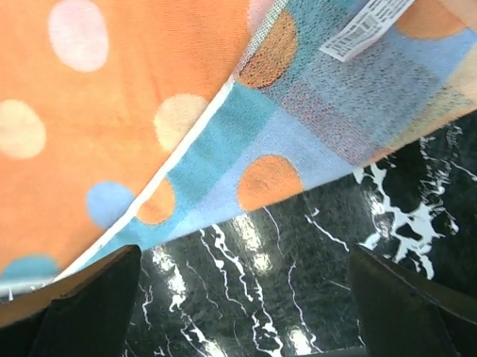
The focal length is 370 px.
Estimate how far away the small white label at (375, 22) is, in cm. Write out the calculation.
True size: about 1.6 cm
Edges: (362, 9), (385, 32)
Size in the image = sqrt((385 - 362)^2 + (32 - 9)^2) = 33 px
Distance = focal length * true size / size in the image = 370 * 1.6 / 33 = 17.9 cm
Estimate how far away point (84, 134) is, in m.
0.26
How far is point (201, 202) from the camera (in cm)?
25.4
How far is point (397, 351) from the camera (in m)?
0.10
